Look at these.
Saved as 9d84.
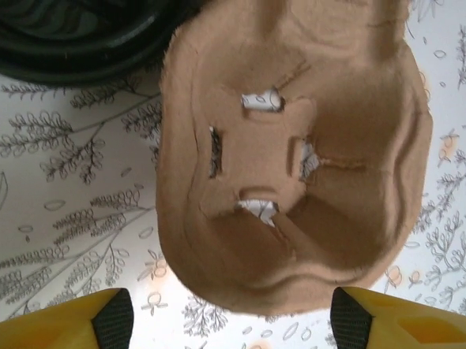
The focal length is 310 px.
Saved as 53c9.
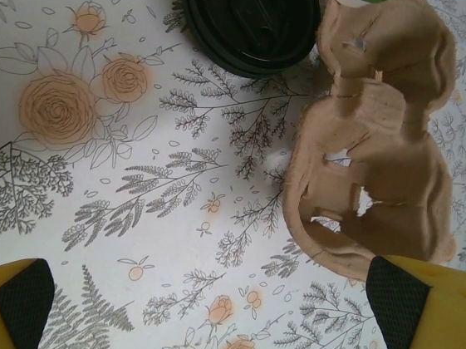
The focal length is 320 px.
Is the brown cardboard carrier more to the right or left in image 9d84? right
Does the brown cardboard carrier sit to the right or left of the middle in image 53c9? right
